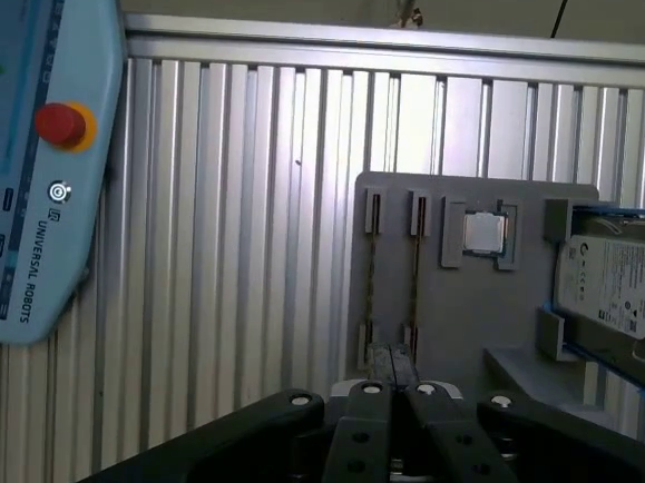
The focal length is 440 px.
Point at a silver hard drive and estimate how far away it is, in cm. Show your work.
Pixel: (631, 283)
Edges: (630, 379), (643, 218)
Size in pixels = sqrt((643 - 630)**2 + (379 - 218)**2) = 162 px
True size ~ 10.0 cm
Distance from the camera = focal length * true size / size in pixels = 440 * 10.0 / 162 = 27.2 cm
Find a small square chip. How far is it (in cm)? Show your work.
Pixel: (484, 234)
Edges: (482, 254), (485, 211)
Size in pixels = sqrt((485 - 482)**2 + (254 - 211)**2) = 43 px
True size ~ 3.6 cm
Distance from the camera = focal length * true size / size in pixels = 440 * 3.6 / 43 = 36.8 cm
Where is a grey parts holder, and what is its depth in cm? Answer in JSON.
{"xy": [468, 311], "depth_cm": 36.9}
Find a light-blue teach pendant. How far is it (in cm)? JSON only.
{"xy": [44, 150], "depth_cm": 32.5}
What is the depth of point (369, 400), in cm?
10.6
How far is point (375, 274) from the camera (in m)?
0.365
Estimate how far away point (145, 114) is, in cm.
36.2
